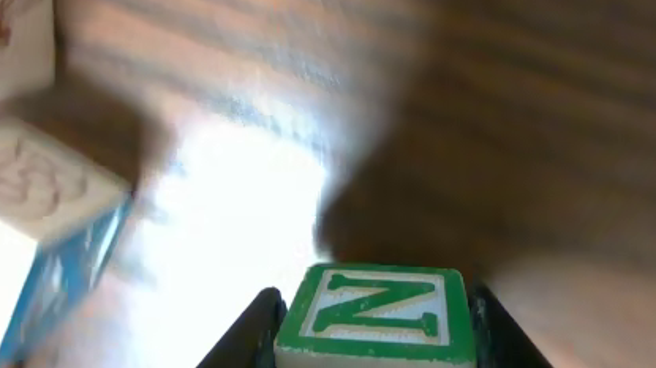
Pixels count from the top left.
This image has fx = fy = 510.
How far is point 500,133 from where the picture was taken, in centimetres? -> 9.5 centimeters
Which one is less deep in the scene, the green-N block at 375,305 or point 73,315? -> the green-N block at 375,305
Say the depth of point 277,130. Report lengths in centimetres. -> 10.4 centimeters
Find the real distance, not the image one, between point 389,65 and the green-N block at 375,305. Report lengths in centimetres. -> 4.3 centimeters
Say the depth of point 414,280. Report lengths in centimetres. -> 9.4 centimeters
